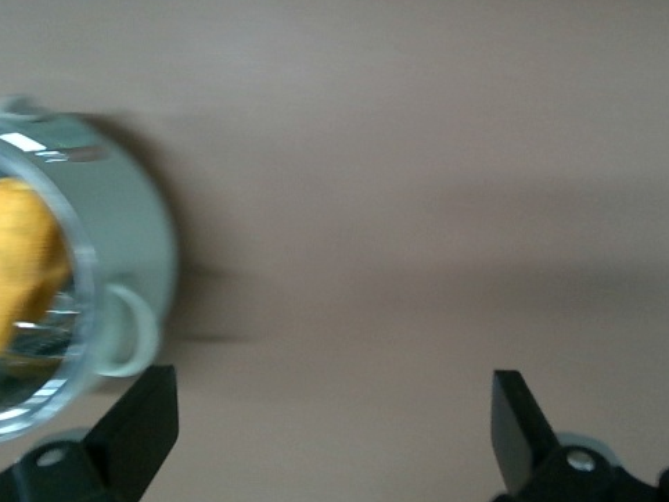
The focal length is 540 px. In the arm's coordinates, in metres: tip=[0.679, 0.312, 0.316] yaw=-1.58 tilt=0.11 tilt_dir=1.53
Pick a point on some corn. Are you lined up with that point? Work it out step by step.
Corn: at (15, 266)
Where the gripper would land: (398, 213)
Gap right in the picture ~ -0.296 m
Gap up in the picture ~ -0.028 m
Picture right, in the arm's axes = (cos(yaw), sin(yaw)) = (cos(-1.58), sin(-1.58)) = (-0.009, -1.000)
Picture up, in the arm's axes = (-sin(yaw), cos(yaw)) = (1.000, -0.009)
Move = gap right * picture right + gap up * picture up = -0.296 * (-0.009, -1.000) + (-0.028) * (1.000, -0.009) = (-0.025, 0.296) m
Goal = tip + move = (0.679, 0.312) + (-0.025, 0.296) = (0.654, 0.608) m
Distance to move = sqrt((-0.025)**2 + 0.296**2) = 0.297 m
Lined up (within 0.02 m)? 0.297 >= 0.02, so no
